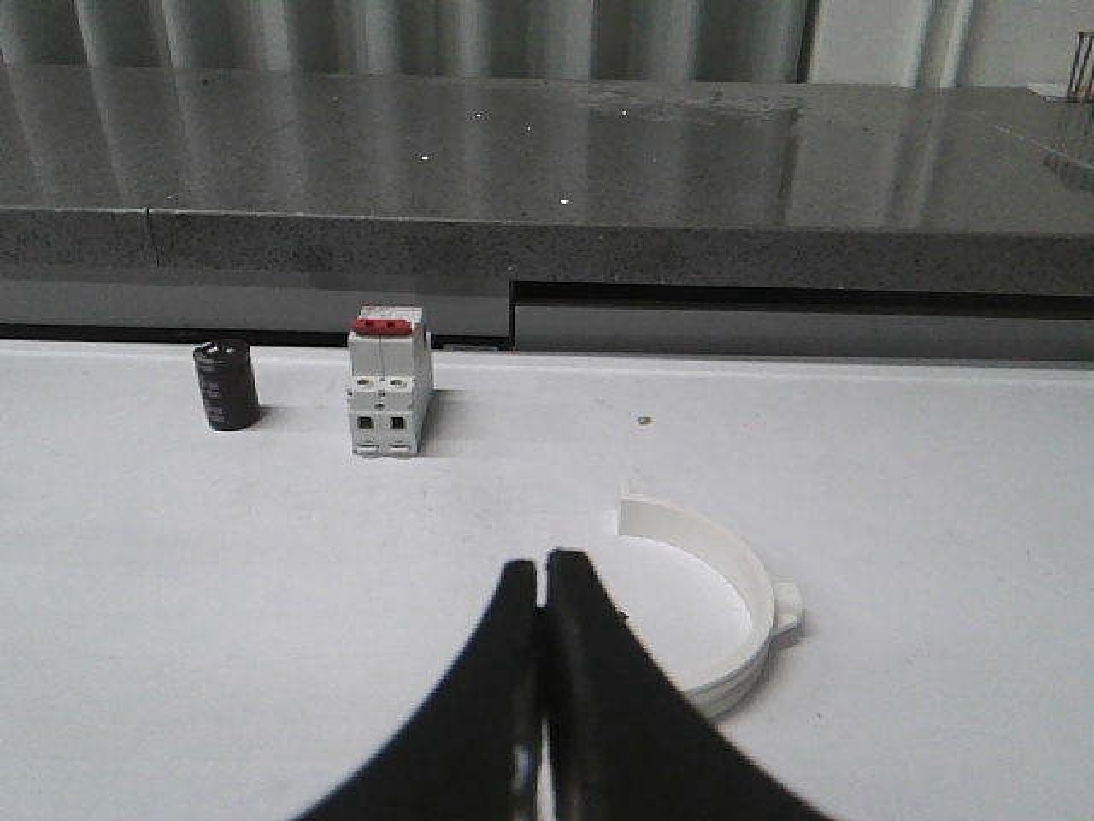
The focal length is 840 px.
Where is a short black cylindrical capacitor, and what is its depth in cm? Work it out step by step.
Location: (226, 377)
Endpoints: (219, 339), (234, 430)
Size in pixels = √((234 − 219)² + (430 − 339)²) = 92 px
Real size ≈ 5.3 cm
Depth = focal length × real size ÷ size in pixels = 840 × 5.3 ÷ 92 = 48.4 cm
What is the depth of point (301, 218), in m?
0.534
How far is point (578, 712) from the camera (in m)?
0.080
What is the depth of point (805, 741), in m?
0.307
